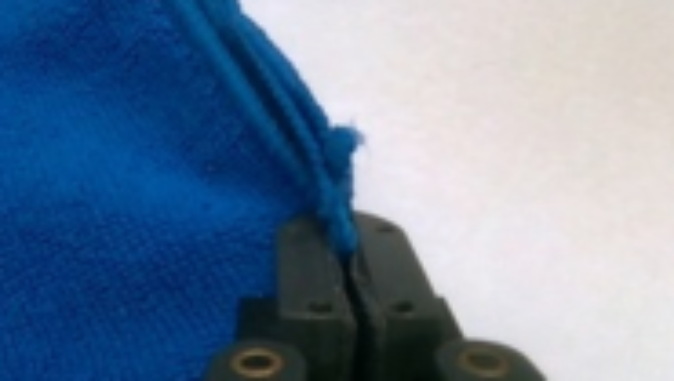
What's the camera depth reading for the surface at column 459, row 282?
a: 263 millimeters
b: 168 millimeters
b
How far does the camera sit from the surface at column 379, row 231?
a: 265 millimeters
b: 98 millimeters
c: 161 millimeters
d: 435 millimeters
b
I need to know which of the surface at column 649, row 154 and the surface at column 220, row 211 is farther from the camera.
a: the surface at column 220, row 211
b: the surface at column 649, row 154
b
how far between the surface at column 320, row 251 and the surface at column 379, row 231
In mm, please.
11 millimeters
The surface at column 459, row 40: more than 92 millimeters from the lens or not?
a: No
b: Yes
b
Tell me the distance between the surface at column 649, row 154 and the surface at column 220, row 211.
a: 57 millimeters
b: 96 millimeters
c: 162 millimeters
c
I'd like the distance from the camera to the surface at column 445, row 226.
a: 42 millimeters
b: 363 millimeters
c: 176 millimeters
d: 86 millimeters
c
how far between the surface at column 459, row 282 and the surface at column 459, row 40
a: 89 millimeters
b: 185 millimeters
a
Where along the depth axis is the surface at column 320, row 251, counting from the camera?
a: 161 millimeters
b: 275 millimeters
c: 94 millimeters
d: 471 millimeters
c
